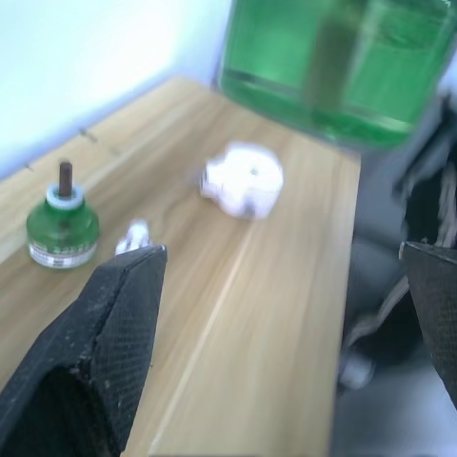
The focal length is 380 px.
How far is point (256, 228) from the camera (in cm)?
36.6
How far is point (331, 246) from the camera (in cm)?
37.7
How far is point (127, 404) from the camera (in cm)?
7.0
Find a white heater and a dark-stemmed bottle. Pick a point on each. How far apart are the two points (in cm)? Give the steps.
White heater: at (244, 178), depth ≈ 33.8 cm
Dark-stemmed bottle: at (62, 229), depth ≈ 23.3 cm
Offset in the image plane ≈ 12.0 cm
Depth offset = 33.8 - 23.3 = 10.5 cm
Total distance = √(offset in the image plane² + depth offset²) = √(12.0² + 10.5²) = 15.9 cm
